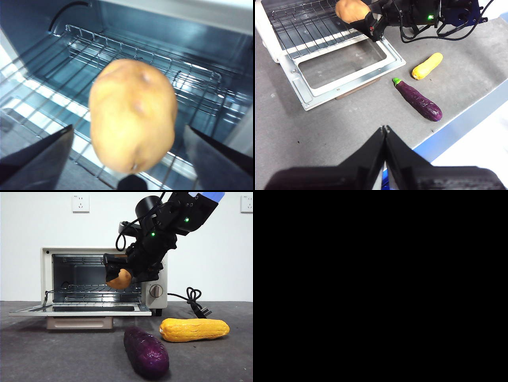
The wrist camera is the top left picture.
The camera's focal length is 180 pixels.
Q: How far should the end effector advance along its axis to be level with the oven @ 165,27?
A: About 0.208 m.
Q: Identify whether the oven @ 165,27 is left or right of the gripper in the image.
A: Right.
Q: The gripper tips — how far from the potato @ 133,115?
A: About 0.028 m.
